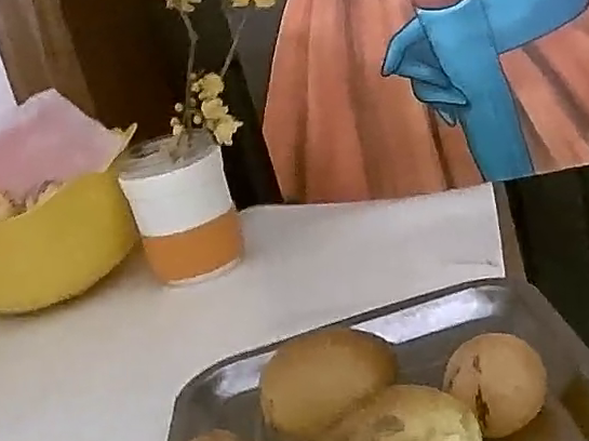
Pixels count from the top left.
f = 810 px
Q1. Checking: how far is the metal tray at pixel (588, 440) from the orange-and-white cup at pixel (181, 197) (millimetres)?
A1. Best guess: 376 mm.

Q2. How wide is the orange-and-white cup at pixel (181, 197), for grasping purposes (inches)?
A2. Maybe 2.9 in.

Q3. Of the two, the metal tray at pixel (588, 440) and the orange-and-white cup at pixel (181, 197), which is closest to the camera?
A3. The nearer one is the metal tray.

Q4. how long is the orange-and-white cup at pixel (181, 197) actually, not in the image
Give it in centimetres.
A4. Probably 11.4 cm.

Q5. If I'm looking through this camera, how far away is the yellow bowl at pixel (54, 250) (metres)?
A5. Depth: 0.626 m.

